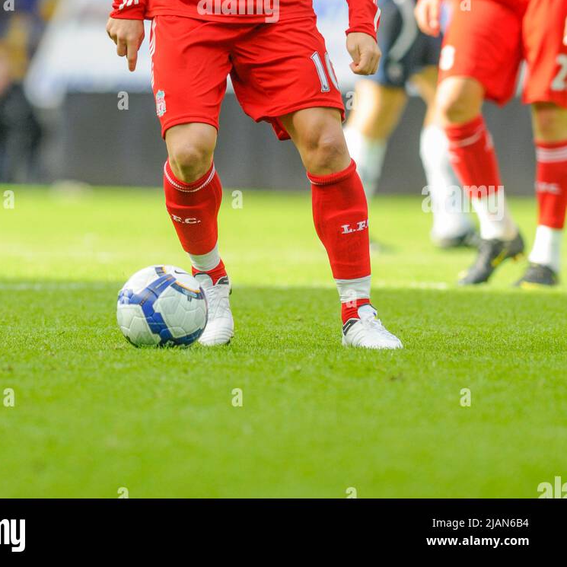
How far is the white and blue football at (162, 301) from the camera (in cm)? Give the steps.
Opposite edges: (116, 307), (207, 307)
True size ≈ 29.3 cm
Apparent size = 207 - 116 = 91 px
Focal length ≈ 1700 px
Distance from the camera = focal length × true size / apparent size = 1700 × 29.3 / 91 = 547.4 cm
